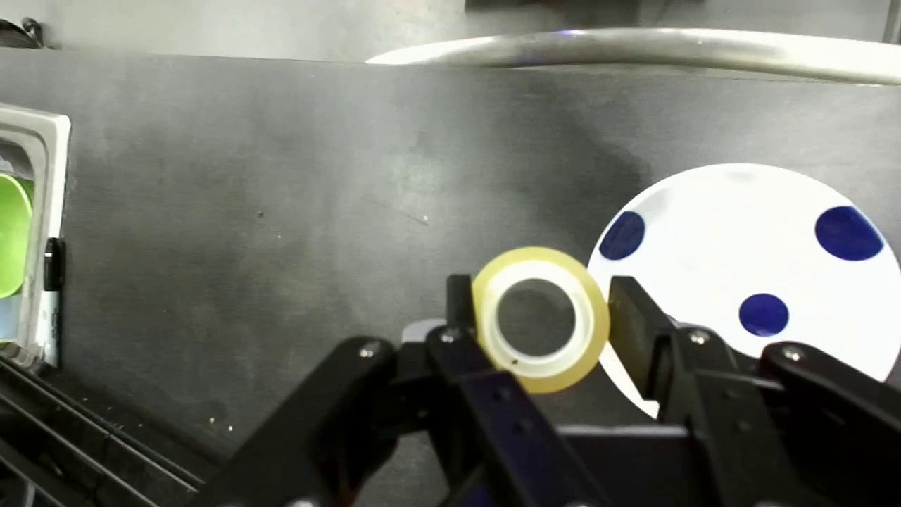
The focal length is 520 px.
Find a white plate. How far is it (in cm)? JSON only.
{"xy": [752, 251], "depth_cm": 26.9}
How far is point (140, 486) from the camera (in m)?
0.393
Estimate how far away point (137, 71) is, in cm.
45.1
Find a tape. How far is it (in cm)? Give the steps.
Pixel: (549, 372)
Endpoints: (499, 255), (581, 378)
Size in pixels = sqrt((581 - 499)^2 + (378 - 255)^2) = 148 px
Physical size ≈ 4.8 cm
Depth = focal length * physical size / size in pixels = 520 * 4.8 / 148 = 16.9 cm
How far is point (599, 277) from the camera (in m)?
0.283
